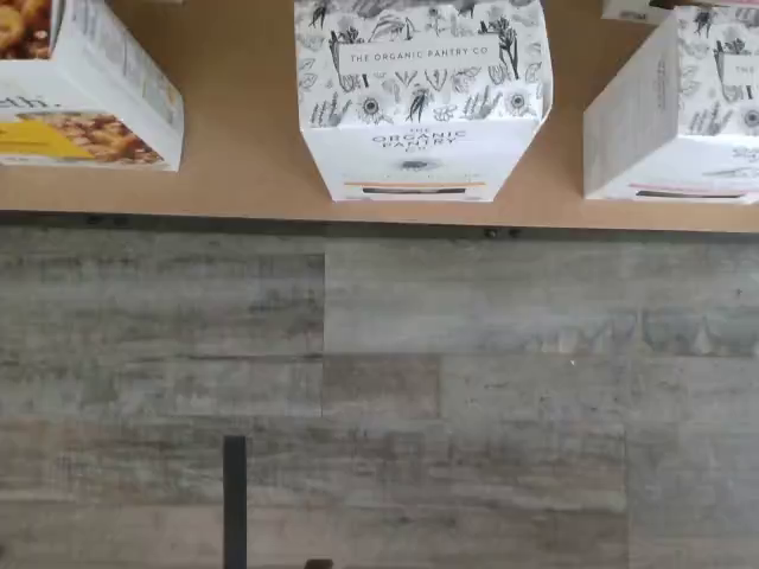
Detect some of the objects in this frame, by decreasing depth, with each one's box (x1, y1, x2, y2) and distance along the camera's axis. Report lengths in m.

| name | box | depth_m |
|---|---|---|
| white cereal box | [0, 0, 184, 171] | 0.369 |
| white patterned box | [585, 7, 759, 204] | 0.350 |
| white patterned box | [295, 0, 553, 202] | 0.346 |

